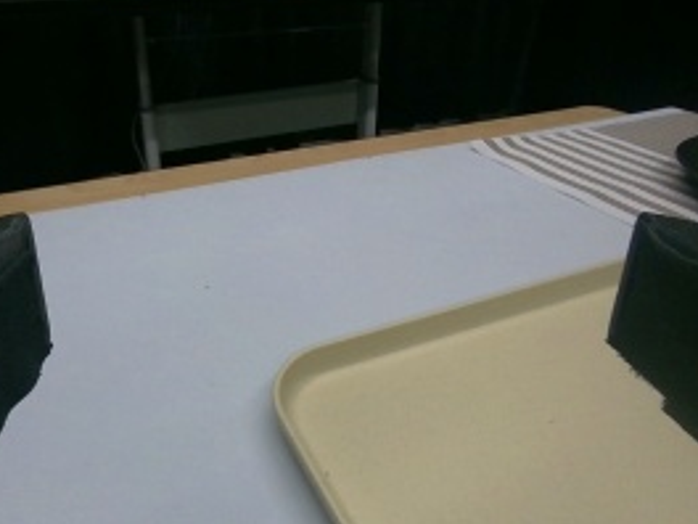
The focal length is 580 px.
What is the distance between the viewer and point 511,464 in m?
0.227

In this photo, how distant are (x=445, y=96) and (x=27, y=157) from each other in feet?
4.649

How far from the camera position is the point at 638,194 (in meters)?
0.472

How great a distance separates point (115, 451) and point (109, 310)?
10.2cm

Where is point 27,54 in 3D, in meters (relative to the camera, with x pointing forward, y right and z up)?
(1.513, -0.901, 0.584)

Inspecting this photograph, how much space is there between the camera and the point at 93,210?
0.409m

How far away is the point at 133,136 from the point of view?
1.722 m

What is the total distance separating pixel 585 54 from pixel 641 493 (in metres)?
1.317

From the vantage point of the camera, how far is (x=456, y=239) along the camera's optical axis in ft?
1.292

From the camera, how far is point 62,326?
0.286 meters

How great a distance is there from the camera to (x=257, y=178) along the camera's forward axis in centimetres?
47.4

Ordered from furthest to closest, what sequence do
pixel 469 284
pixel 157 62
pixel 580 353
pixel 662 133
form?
pixel 157 62 > pixel 662 133 > pixel 469 284 > pixel 580 353

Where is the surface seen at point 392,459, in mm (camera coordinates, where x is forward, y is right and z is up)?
(226, 16, -76)

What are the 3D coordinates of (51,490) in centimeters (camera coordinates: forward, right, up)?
(20.1, -10.9, -8.4)

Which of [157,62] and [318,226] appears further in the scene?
[157,62]

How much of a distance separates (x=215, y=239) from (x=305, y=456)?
7.95 inches

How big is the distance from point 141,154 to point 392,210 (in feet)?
4.974

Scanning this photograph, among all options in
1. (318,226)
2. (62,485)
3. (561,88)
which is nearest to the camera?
(62,485)

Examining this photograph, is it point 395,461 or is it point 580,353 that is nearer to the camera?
point 395,461

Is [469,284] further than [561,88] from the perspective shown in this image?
No

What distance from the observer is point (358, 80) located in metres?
1.865

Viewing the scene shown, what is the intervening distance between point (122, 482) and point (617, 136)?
571mm

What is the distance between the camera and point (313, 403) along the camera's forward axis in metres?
0.249
